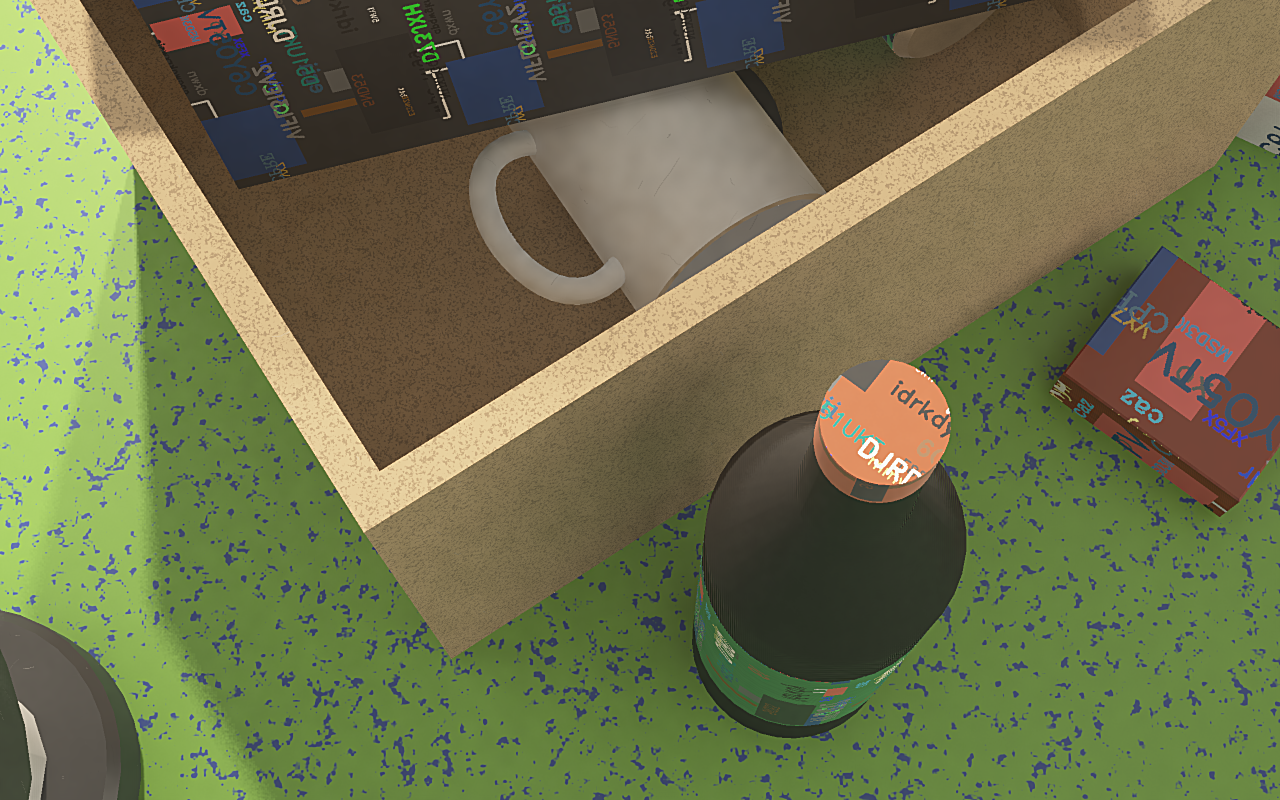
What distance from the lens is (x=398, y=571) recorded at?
0.54 metres

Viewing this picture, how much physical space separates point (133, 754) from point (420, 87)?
27.4 cm

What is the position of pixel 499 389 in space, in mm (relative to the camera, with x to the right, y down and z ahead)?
(-57, -4, 723)

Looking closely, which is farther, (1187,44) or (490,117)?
(490,117)

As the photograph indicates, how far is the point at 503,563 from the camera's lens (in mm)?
609

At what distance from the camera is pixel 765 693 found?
1.935 feet

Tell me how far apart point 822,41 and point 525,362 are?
18.8cm

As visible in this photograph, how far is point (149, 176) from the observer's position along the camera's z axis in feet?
1.69

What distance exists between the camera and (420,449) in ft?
1.61

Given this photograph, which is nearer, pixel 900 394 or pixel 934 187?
pixel 900 394

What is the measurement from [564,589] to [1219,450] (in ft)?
0.86

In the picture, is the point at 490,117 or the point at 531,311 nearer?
the point at 490,117

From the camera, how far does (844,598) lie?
0.48 metres

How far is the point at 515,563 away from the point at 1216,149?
33.9cm

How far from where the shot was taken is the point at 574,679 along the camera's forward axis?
69.1cm

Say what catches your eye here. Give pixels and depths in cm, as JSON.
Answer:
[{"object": "box", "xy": [1183, 382], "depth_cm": 69.7}]

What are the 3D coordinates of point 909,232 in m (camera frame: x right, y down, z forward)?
(0.084, -0.052, 0.553)

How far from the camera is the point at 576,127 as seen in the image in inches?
25.53
